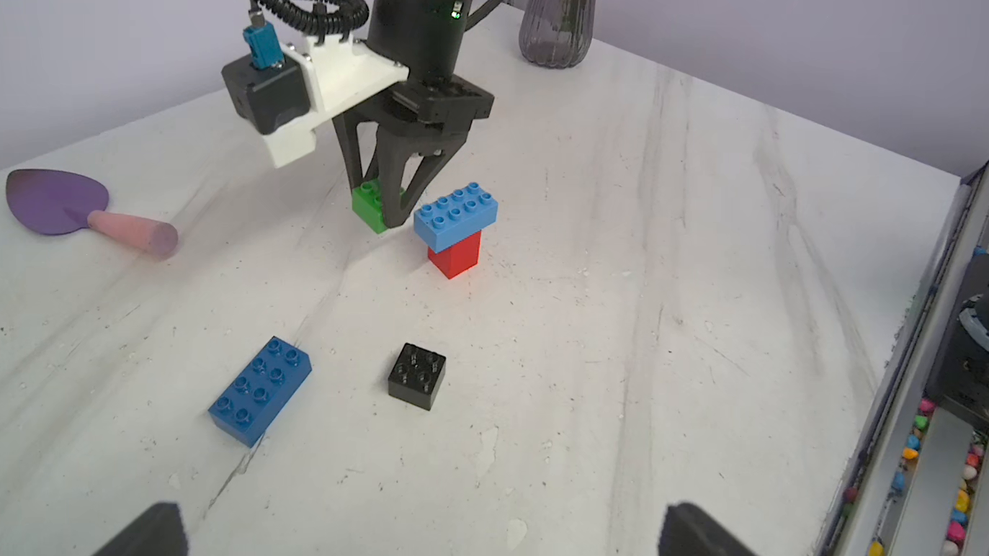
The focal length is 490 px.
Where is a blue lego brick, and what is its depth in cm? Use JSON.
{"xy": [275, 374], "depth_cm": 33.2}
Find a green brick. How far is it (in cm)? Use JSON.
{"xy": [366, 206], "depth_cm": 35.7}
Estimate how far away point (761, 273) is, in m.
0.44
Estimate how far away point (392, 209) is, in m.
0.35
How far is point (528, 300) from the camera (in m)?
0.41
